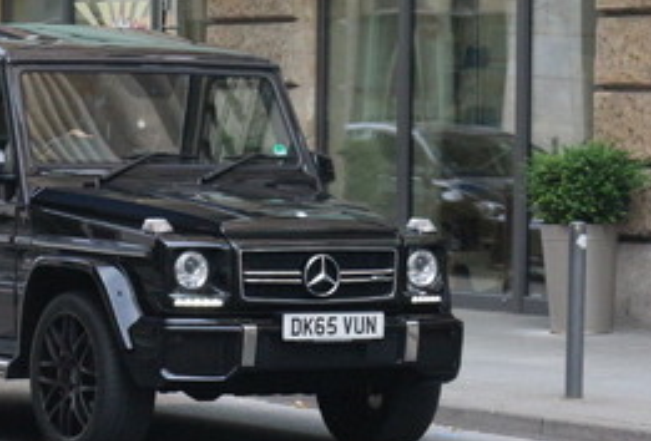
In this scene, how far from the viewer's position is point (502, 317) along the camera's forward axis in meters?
20.3

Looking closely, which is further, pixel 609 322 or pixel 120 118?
pixel 609 322

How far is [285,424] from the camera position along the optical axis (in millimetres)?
14170

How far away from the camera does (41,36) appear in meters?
13.6

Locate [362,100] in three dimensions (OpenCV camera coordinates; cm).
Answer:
(31, -98, 2226)

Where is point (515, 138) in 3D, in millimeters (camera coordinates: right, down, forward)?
(1445, -627, 20688)

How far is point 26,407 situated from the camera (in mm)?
14822

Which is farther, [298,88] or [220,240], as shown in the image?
[298,88]

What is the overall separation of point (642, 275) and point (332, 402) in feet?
21.2

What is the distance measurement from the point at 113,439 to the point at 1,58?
7.25ft

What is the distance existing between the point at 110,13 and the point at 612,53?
269 inches

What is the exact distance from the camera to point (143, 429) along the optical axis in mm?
12039

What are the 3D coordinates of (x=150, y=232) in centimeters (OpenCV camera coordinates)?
(-76, 5, 1181)

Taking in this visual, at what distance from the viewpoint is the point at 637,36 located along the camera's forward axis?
1910 centimetres

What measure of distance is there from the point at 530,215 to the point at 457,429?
21.0 ft

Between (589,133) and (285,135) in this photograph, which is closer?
(285,135)

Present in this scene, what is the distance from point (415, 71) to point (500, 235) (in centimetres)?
167

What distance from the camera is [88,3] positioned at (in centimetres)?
2516

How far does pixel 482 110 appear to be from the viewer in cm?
2105

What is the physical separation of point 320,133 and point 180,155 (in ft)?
30.8

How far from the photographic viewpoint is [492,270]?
21.0m
